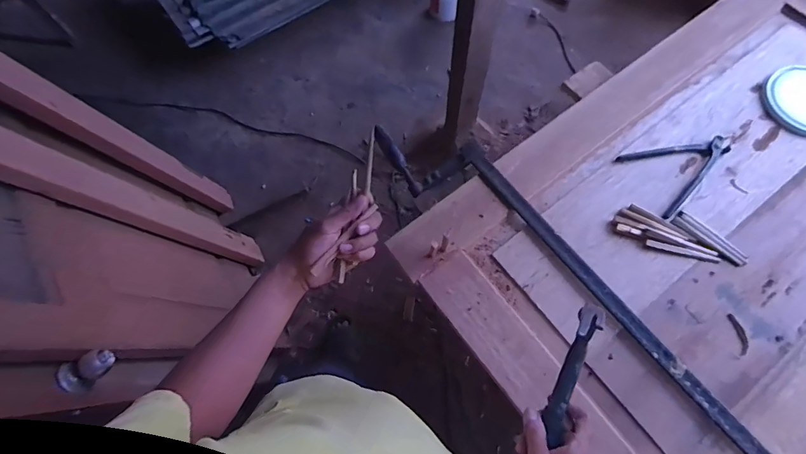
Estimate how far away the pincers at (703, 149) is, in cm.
78.7
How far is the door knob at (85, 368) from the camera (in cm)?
76.9
